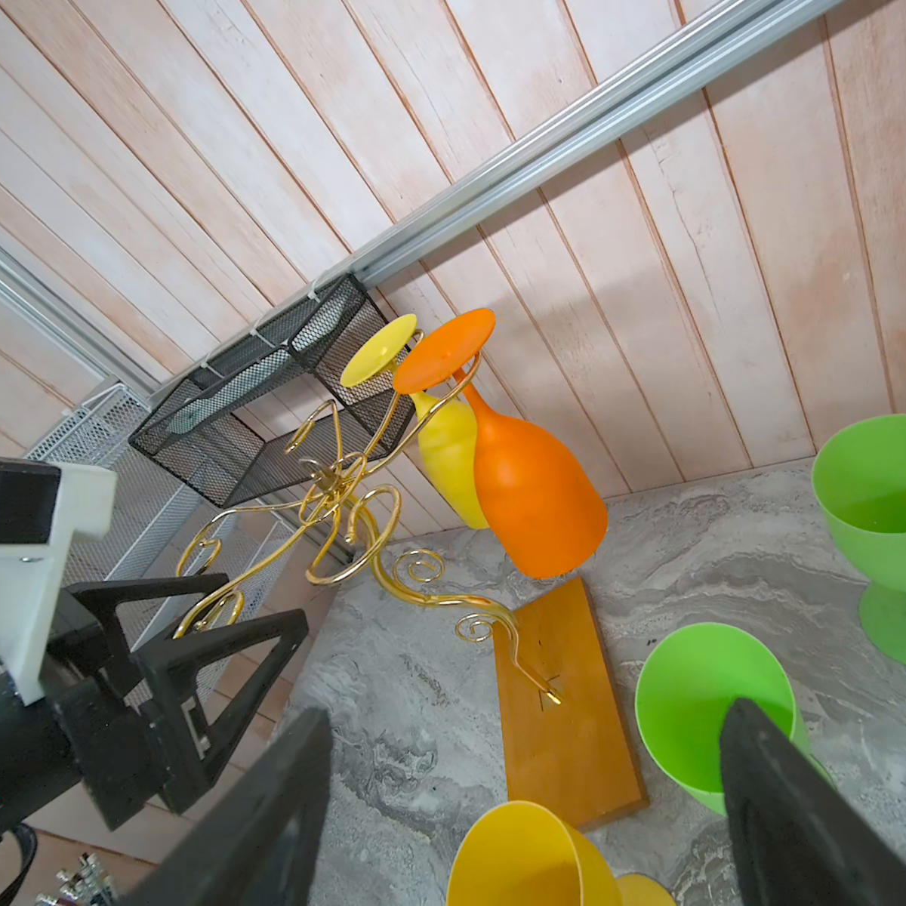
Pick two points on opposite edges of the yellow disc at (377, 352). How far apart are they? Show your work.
True span ≈ 7.8 cm
Edges: (344, 386), (415, 315)
Span in the image = √((415 - 344)² + (386 - 315)²) = 100 px
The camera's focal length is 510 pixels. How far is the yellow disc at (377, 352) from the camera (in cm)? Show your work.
Distance = focal length · true span / span in the image = 510 · 7.8 / 100 = 39.8 cm
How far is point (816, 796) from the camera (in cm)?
7.1
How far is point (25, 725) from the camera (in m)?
0.203
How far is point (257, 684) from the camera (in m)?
0.245
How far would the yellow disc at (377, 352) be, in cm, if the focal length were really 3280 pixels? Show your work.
Distance = focal length · true span / span in the image = 3280 · 7.8 / 100 = 255.8 cm
